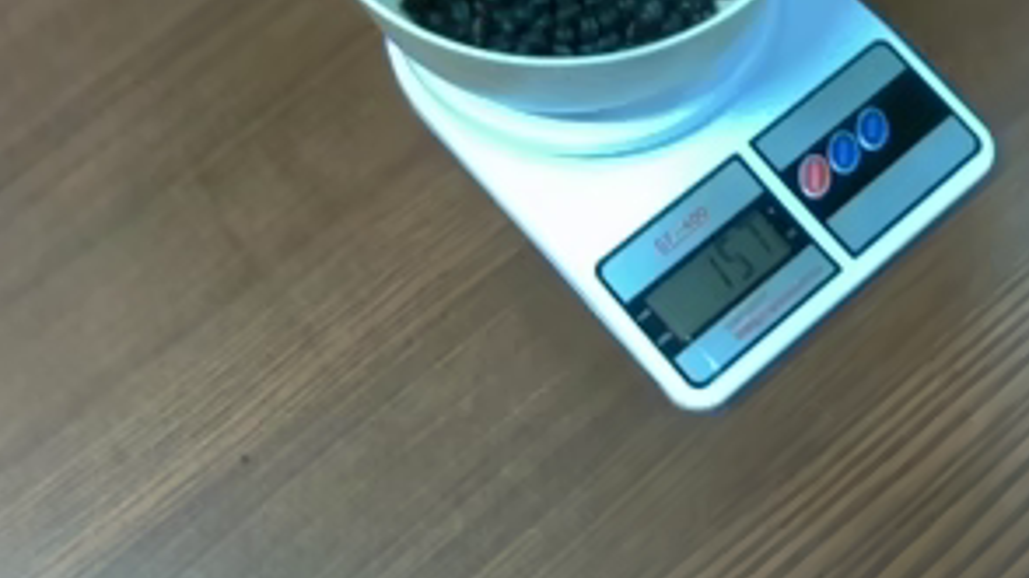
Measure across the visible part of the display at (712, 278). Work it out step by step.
Actual size ≈ 5.0 cm
Edge pixels: (663, 319), (774, 228)
Size in the image = √((774 − 663)² + (319 − 228)²) = 144 px
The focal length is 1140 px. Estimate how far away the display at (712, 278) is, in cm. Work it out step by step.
Depth = focal length × actual size ÷ size in the image = 1140 × 5.0 ÷ 144 = 39.6 cm
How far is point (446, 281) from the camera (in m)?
0.409
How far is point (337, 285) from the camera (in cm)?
40.9
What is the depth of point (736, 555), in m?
0.375
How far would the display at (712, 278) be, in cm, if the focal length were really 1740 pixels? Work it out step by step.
Depth = focal length × actual size ÷ size in the image = 1740 × 5.0 ÷ 144 = 60.4 cm
